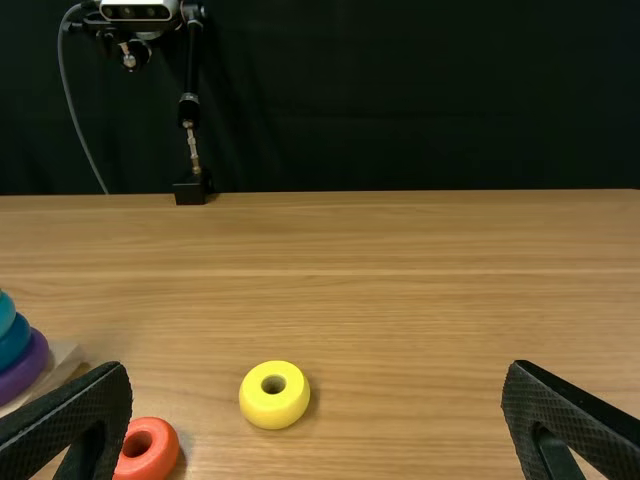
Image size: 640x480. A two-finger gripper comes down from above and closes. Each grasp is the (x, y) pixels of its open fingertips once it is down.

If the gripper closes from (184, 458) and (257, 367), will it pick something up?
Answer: No

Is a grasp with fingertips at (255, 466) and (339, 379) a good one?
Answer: No

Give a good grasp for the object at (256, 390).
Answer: [[226, 410], [325, 393]]

